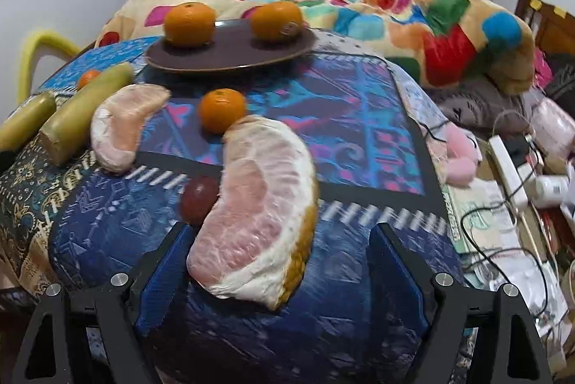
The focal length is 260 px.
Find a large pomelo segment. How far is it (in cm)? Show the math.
Position in the image: (259, 205)
Endpoints: (217, 200), (314, 229)
Size in the image = √((314 - 217)² + (229 - 200)²) = 101 px
True size ≈ 4.5 cm
Depth = focal length · true size / size in the image = 260 · 4.5 / 101 = 11.6 cm
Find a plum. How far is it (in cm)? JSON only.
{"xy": [199, 203], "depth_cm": 11.8}
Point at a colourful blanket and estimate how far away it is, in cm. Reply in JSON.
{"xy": [413, 13], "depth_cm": 59.1}
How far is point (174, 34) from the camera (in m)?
0.257
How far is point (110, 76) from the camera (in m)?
0.185
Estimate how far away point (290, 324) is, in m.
0.096
